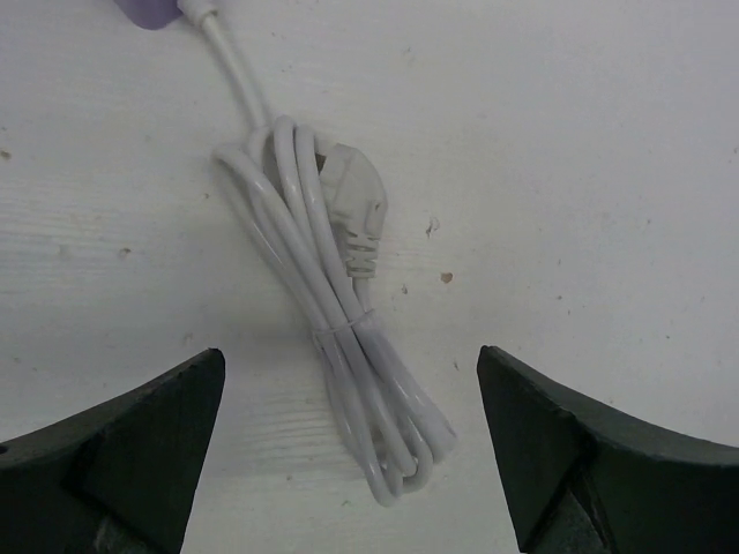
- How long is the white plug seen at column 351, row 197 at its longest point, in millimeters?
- 57 mm
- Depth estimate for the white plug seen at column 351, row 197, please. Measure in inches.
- 7.5 in
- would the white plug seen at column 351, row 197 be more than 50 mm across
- No
